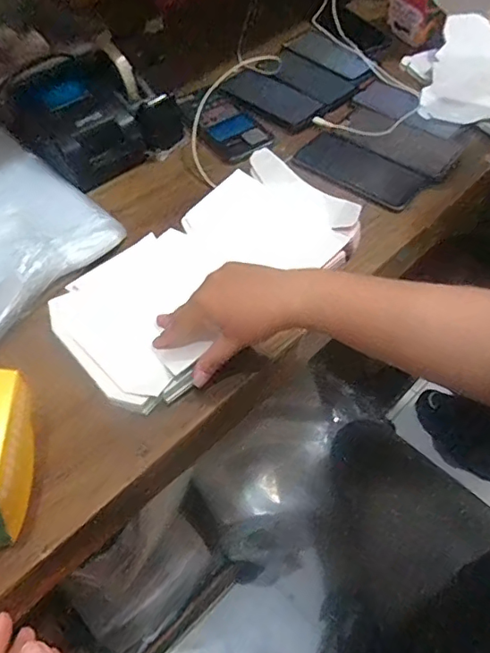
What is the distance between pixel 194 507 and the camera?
35.85 inches

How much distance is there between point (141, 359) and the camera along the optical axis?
50.0 cm

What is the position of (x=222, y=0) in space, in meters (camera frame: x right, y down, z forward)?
(-0.040, -0.572, 0.905)

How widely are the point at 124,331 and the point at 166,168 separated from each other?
268 millimetres

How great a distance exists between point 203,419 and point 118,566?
50.1 centimetres

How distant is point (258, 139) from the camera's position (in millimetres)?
715

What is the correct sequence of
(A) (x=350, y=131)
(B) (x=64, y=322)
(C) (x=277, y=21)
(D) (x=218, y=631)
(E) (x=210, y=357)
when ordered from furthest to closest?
(D) (x=218, y=631) > (C) (x=277, y=21) > (A) (x=350, y=131) > (B) (x=64, y=322) > (E) (x=210, y=357)

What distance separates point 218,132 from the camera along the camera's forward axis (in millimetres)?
715

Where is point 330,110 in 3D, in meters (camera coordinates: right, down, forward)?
(0.123, -0.311, 0.743)

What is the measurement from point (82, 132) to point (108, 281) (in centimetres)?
22.5

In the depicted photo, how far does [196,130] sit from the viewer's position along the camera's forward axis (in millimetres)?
703

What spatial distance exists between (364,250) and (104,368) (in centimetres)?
33.6

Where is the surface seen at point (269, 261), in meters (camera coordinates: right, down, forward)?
(0.028, -0.073, 0.583)

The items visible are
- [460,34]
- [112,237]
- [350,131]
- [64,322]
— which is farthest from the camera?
[460,34]

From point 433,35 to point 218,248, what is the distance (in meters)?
0.55

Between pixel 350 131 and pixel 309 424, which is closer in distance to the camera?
pixel 350 131

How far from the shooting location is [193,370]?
47.3cm

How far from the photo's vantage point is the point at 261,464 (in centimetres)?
90.8

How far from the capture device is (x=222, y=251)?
0.59 meters

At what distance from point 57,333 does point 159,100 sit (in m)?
0.34

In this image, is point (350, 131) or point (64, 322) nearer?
point (64, 322)

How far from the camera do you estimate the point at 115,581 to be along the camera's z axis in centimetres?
83.3

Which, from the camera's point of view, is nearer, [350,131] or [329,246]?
[329,246]
